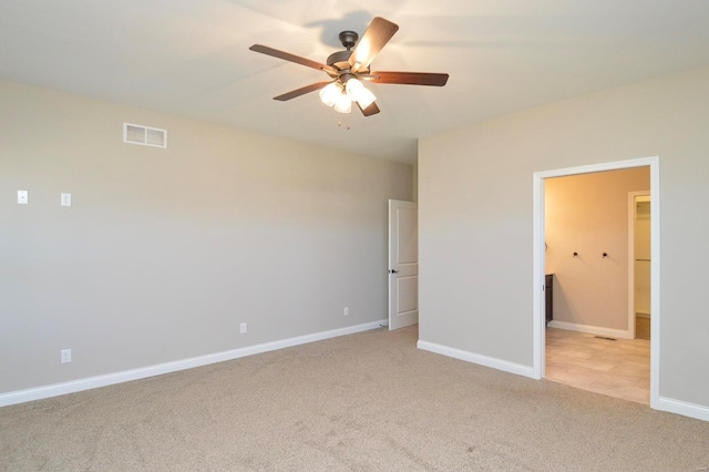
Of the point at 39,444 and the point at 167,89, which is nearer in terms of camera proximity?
the point at 39,444

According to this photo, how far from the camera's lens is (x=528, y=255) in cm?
379

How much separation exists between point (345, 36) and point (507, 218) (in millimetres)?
2519

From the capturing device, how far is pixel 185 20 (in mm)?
2273

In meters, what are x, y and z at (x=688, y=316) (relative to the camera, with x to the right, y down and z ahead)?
(2.54, 0.61, 2.92)

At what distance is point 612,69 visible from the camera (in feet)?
9.55

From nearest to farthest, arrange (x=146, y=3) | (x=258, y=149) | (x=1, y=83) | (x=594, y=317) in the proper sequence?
(x=146, y=3) → (x=1, y=83) → (x=258, y=149) → (x=594, y=317)

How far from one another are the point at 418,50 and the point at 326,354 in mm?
3346

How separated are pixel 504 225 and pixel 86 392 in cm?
422

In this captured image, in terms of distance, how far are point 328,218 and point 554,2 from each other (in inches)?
144

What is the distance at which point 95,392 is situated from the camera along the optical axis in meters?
3.38

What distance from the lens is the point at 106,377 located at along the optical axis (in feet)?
11.7

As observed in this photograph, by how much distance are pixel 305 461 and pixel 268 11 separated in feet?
8.72

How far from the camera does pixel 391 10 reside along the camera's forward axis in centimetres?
217

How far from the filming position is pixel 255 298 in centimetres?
458

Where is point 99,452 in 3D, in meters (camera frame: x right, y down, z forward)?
(-1.62, 1.37, 2.43)

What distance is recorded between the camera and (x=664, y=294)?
3020 millimetres

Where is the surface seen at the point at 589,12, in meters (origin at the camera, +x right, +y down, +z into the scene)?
(1.34, -1.27, 2.19)

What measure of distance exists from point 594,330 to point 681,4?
457 centimetres

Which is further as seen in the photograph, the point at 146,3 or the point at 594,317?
the point at 594,317

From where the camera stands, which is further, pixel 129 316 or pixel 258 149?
pixel 258 149

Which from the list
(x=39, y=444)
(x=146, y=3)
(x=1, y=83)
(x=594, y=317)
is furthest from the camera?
(x=594, y=317)

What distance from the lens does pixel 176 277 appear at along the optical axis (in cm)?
402
